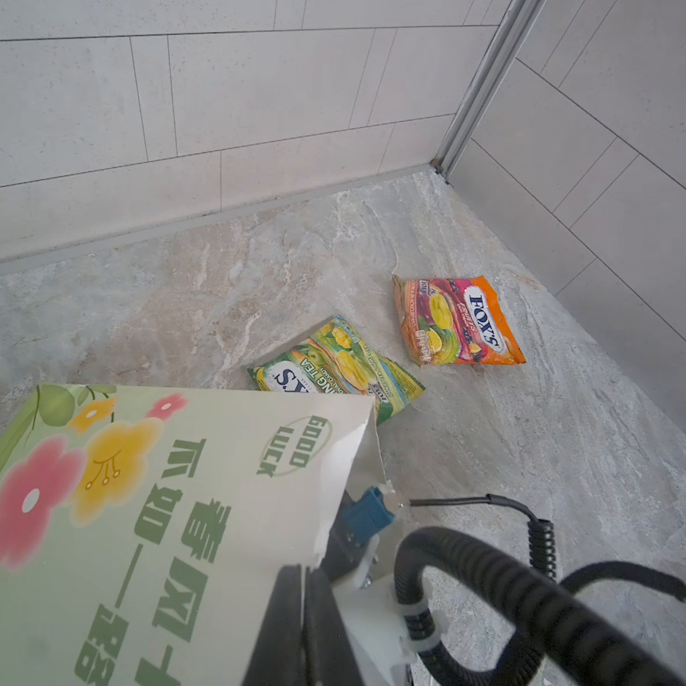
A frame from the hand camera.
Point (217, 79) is 15.0 cm above the table.
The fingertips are 27.8 cm off the table.
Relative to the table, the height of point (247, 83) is 14.3 cm.
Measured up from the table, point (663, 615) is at 0.0 cm.
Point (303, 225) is 0.0 cm above the table.
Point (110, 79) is 15.7 cm above the table.
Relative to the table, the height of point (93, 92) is 14.7 cm.
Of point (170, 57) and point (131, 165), point (170, 57) is higher.
